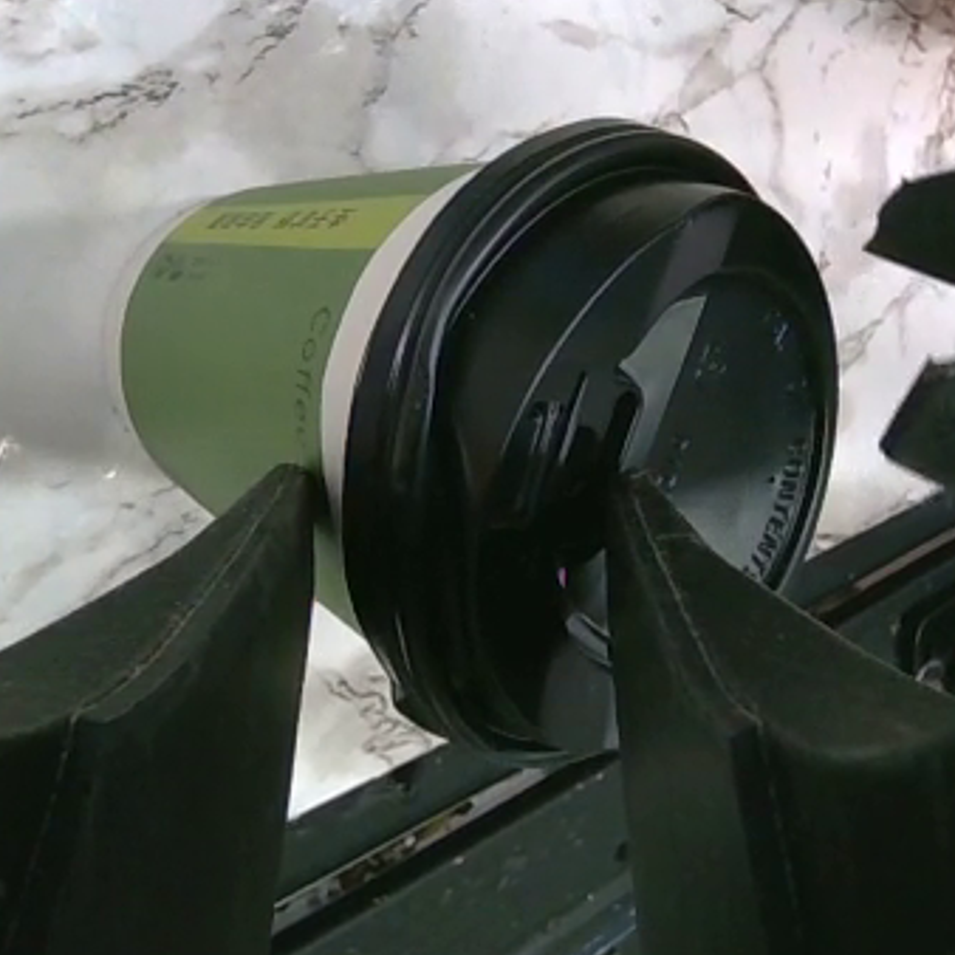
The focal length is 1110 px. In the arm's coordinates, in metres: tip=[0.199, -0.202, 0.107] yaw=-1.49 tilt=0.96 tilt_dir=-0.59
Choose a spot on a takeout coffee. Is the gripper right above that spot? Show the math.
Takeout coffee: pixel (252, 357)
Where the gripper would land: (145, 382)
Offset right in the picture ≈ -0.016 m (as if seen from straight overhead; perspective puts the point's pixel right of the landing spot)
Offset up in the picture ≈ 0.017 m
Picture right, in the arm's axes = (cos(yaw), sin(yaw)) = (cos(-1.49), sin(-1.49)) = (0.081, -0.997)
Picture up, in the arm's axes = (-sin(yaw), cos(yaw)) = (0.997, 0.081)
Move = offset right × picture right + offset up × picture up = -0.016 × (0.081, -0.997) + 0.017 × (0.997, 0.081) = (0.016, 0.017) m
Goal = tip + move = (0.199, -0.202) + (0.016, 0.017) = (0.215, -0.185) m
Length of the move = √(0.016² + 0.017²) = 0.023 m
Lined up (within 0.02 m)? 0.023 ≥ 0.02, so no
